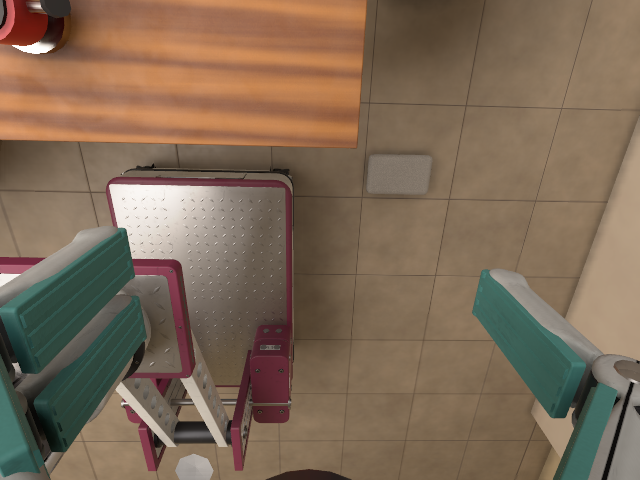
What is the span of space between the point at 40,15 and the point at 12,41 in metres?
0.036

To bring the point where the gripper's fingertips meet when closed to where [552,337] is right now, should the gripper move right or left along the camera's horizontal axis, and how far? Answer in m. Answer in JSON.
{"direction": "right", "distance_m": 0.064}

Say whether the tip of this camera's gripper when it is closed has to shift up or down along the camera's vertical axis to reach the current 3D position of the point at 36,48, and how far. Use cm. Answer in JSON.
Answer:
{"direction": "up", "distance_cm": 21.6}

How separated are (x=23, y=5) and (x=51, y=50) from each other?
6.3 cm

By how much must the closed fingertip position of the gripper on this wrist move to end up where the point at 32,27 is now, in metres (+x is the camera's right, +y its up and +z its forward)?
(-0.264, 0.215, 0.211)

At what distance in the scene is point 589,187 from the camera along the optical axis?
4.370 ft

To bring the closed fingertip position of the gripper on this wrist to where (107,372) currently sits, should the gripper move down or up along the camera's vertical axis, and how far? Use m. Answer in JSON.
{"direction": "down", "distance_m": 0.023}

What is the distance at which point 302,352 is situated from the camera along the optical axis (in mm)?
1613

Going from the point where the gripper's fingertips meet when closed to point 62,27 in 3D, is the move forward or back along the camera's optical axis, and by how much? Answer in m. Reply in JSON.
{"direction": "forward", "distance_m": 0.243}

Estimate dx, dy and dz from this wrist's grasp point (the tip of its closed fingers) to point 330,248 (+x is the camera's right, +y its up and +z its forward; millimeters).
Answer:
(44, -15, 1276)

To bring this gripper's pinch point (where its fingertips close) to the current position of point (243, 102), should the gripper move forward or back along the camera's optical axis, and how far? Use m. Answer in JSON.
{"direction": "forward", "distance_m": 0.287}

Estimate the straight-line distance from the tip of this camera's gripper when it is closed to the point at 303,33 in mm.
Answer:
353

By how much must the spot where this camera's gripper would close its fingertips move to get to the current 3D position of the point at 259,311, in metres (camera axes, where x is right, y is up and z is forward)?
(-0.199, -0.223, 1.100)

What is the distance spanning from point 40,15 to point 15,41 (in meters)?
0.034

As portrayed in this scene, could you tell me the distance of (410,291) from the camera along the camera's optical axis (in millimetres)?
1496

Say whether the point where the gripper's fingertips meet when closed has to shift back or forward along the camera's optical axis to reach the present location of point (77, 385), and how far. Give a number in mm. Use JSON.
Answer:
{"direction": "back", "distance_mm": 34}

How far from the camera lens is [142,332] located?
133 mm

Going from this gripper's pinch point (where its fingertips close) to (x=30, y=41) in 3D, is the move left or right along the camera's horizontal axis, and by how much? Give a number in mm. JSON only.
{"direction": "left", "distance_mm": 277}

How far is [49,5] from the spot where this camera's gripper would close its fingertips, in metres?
0.363

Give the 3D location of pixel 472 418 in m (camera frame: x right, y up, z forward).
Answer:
(0.750, -0.878, 1.808)
